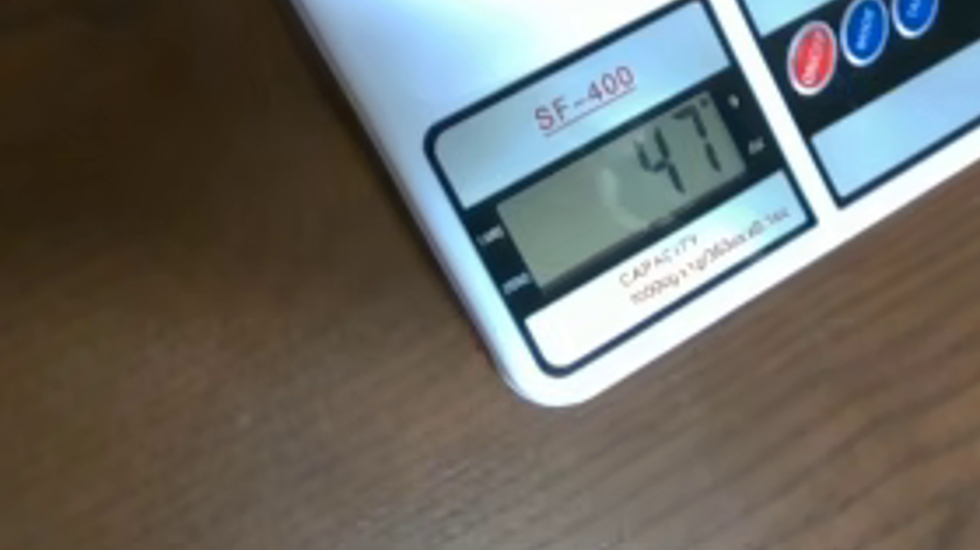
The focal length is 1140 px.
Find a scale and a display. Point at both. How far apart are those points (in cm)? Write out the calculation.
Scale: pixel (677, 61), depth ≈ 23.2 cm
Display: pixel (670, 159), depth ≈ 23.1 cm
Gap across the image ≈ 2.0 cm
Depth gap = 23.2 - 23.1 = 0.1 cm
Distance = √(gap across the image² + depth gap²) = √(2.0² + 0.1²) = 2.0 cm
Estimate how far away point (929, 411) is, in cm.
25.9
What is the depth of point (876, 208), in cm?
24.7
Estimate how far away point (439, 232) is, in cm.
21.6
